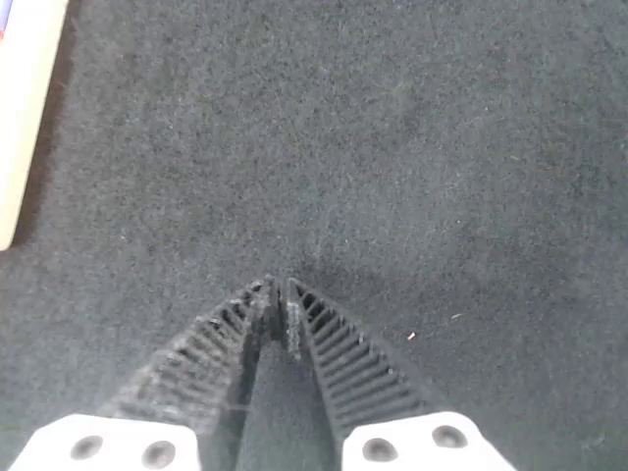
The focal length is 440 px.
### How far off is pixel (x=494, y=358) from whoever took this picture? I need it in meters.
0.142 metres.

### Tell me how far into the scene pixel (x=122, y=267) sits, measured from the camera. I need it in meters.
0.137 metres.

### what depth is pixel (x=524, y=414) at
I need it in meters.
0.141 metres.

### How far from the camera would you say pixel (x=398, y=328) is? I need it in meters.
0.141 metres.

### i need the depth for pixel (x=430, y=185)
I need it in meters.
0.145 metres.

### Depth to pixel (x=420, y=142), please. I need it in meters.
0.146 metres.

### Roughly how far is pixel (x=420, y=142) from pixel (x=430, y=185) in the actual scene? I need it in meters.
0.015 metres.

